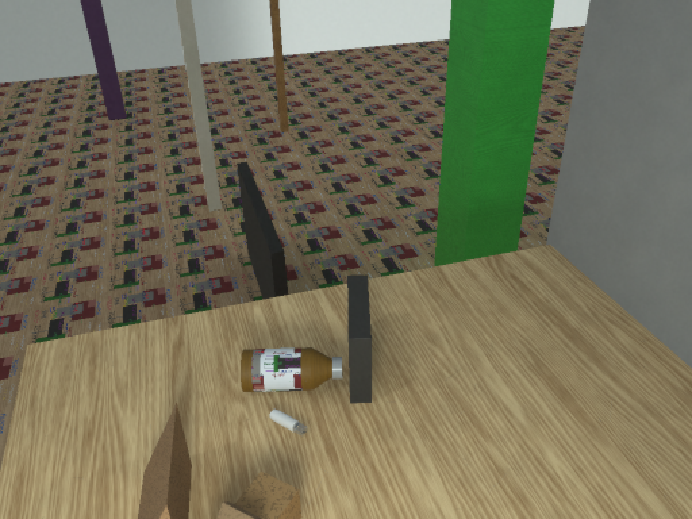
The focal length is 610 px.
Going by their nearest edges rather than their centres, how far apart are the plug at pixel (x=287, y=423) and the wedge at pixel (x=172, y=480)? 112 millimetres
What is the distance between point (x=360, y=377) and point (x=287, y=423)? 110 millimetres
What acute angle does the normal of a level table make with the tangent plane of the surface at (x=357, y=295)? 90 degrees
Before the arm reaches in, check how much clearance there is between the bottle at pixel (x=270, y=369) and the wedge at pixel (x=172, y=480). 115 millimetres
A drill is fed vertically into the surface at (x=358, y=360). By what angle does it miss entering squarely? 90 degrees
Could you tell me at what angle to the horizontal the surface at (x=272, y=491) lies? 0 degrees
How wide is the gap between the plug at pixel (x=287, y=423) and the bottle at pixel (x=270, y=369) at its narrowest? 29 millimetres
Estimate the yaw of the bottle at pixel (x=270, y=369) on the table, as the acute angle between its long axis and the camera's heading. 90 degrees
